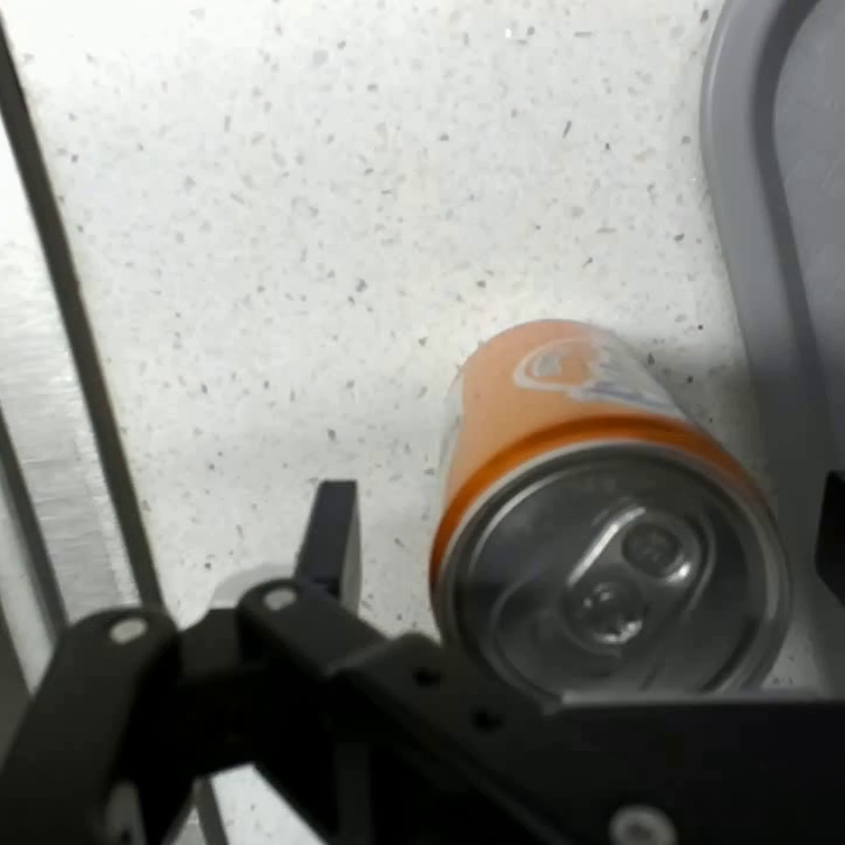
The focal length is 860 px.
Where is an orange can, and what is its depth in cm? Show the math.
Pixel: (612, 588)
Edge pixels: (443, 508), (768, 508)
Apparent span = 768 − 443 = 325 px
Physical span ≈ 4.9 cm
Distance from the camera = focal length × physical span / apparent span = 860 × 4.9 / 325 = 13.0 cm
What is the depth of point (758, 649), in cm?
13.6
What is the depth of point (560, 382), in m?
0.16
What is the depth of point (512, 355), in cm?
19.0
